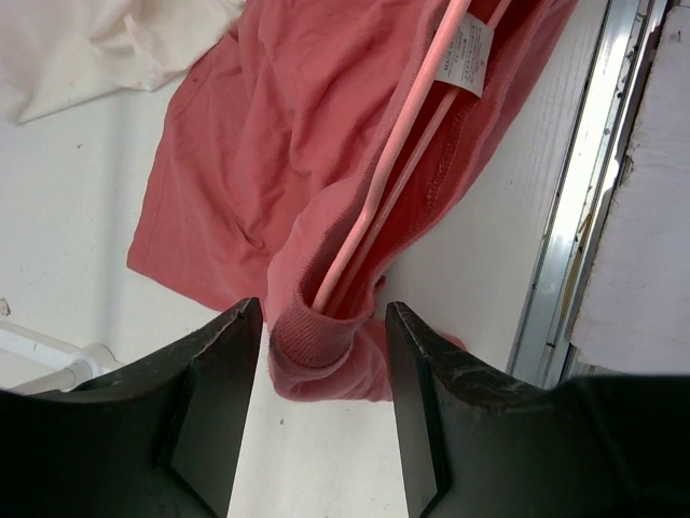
nearer to lens (pixel (222, 152) / the metal rail located at (571, 216))	The metal rail located at (571, 216).
the cloth located at (270, 140) depth estimate	0.406 m.
pixel (208, 282) distance from lens	0.470 m.
viewer distance to pixel (403, 287)	0.410 m.
